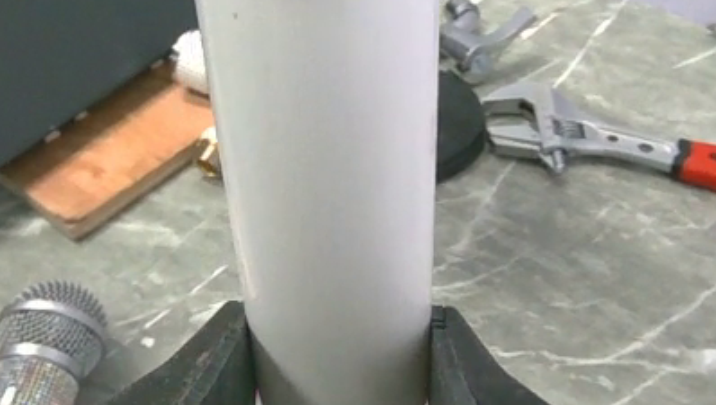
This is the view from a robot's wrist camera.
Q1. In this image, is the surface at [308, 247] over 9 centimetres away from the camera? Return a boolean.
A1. true

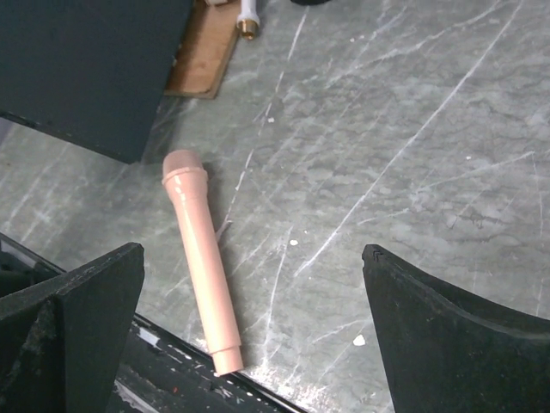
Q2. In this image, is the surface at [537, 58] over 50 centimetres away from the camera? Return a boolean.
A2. false

